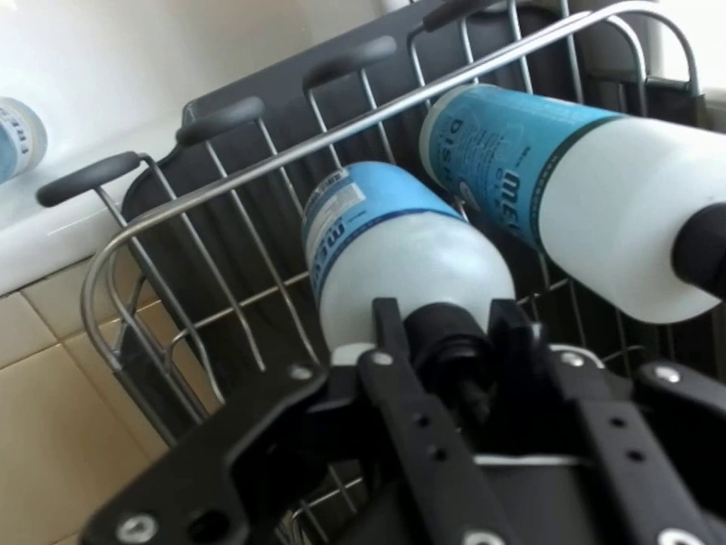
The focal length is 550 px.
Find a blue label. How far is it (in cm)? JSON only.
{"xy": [504, 133], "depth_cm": 24.1}
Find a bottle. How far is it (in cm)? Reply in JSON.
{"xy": [591, 179], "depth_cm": 18.8}
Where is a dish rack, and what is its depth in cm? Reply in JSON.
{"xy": [329, 108], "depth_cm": 31.2}
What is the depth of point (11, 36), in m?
0.47
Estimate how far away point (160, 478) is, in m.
0.09
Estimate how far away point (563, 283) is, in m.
0.39
